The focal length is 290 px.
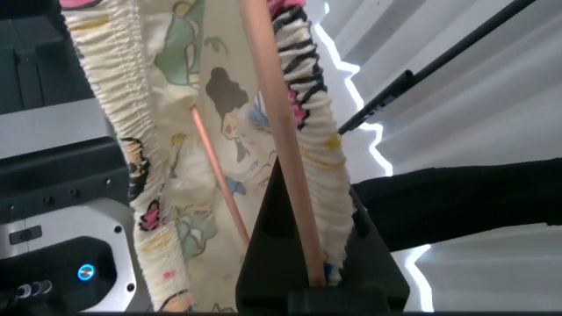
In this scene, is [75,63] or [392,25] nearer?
[75,63]

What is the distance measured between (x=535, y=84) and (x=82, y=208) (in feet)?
3.861

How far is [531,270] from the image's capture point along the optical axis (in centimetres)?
93.4

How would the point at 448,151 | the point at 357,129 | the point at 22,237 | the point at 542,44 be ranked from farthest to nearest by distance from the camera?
the point at 357,129 > the point at 448,151 > the point at 542,44 > the point at 22,237

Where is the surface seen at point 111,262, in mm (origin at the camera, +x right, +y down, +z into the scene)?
(-172, 105, 289)

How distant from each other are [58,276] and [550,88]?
47.45 inches

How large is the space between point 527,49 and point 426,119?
0.422 m

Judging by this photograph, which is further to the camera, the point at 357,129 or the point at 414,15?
the point at 357,129

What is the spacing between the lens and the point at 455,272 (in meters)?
1.200

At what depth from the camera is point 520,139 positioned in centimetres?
89.9

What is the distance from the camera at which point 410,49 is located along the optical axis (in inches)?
48.73

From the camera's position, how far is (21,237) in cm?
28.1

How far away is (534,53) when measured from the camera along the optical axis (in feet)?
2.773

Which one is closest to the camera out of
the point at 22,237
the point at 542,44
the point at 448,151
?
the point at 22,237

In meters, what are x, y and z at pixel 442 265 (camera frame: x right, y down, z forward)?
(0.734, 0.473, 1.255)

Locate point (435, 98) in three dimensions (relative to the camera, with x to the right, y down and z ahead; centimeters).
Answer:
(66.4, -25.9, 118.8)

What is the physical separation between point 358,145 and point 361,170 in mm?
136

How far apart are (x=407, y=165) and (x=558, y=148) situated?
0.568 meters

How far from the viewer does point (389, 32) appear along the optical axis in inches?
52.23

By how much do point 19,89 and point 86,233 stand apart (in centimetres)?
17.8

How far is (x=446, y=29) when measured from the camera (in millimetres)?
1074

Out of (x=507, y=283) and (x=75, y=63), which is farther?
(x=507, y=283)

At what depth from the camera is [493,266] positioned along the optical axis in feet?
3.438
